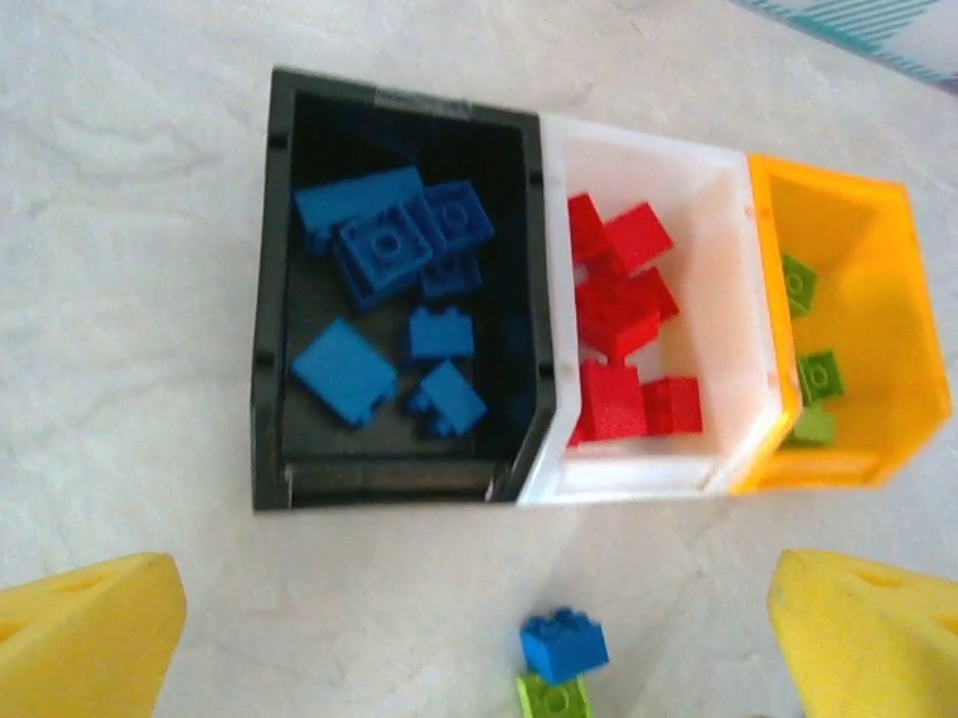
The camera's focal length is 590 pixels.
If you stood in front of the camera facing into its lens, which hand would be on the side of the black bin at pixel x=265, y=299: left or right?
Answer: Right.
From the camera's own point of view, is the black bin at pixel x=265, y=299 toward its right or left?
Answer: Left.
